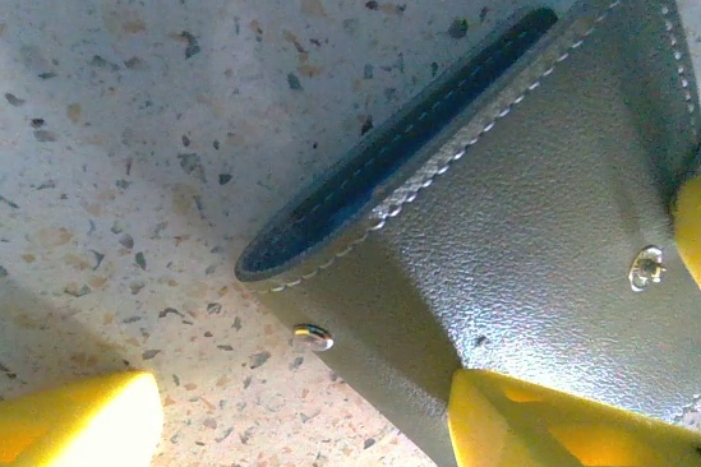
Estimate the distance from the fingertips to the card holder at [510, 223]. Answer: My estimate: 4.8 centimetres.
